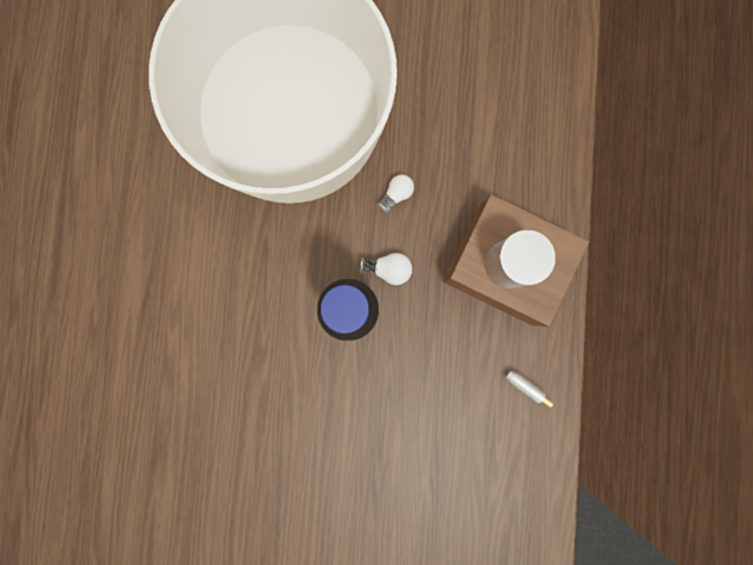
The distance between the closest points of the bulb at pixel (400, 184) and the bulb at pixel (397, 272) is 38 mm.
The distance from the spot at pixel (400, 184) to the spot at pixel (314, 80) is 126 mm.
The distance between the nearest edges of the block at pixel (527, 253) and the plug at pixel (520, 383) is 44 mm.
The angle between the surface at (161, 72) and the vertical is 6°.
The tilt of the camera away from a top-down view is 4°.
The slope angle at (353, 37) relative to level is 82°.
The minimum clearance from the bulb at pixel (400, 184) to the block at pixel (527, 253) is 60 mm.
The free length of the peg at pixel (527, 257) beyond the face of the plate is 53 mm.
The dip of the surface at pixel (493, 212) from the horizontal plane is 0°.
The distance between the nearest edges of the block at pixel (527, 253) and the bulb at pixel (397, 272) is 30 mm.
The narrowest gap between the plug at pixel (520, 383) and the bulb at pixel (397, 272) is 121 mm.
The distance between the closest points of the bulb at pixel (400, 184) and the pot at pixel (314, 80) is 28 mm.
